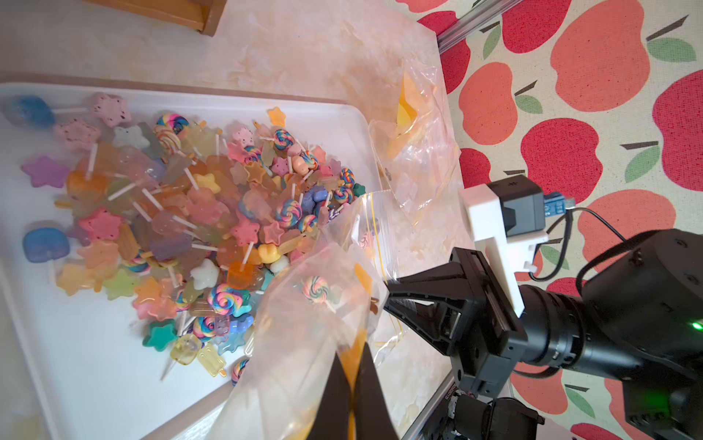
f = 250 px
At what distance from the camera does the point at (635,188) appear (centimetres)? Tell me briefly. 47.3 cm.
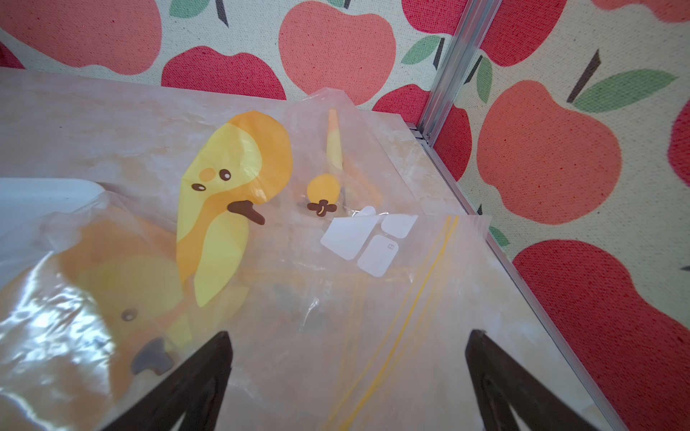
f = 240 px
At what distance from the camera does the point at (521,274) appear (centimetres)? Tell me briefly. 32.0 cm.
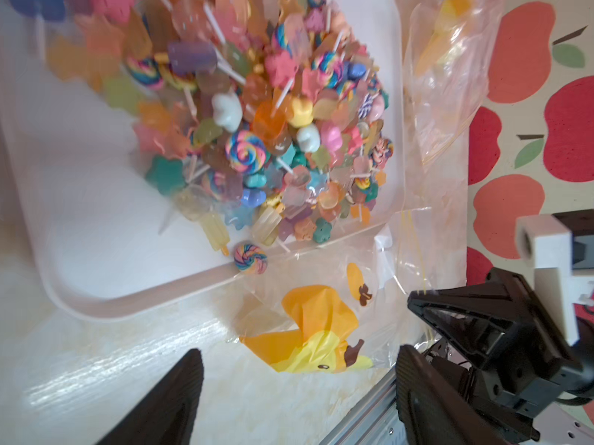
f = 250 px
At what distance from the camera does the point at (363,388) appear (centimetres)? Tell me briefly. 34.8 cm.
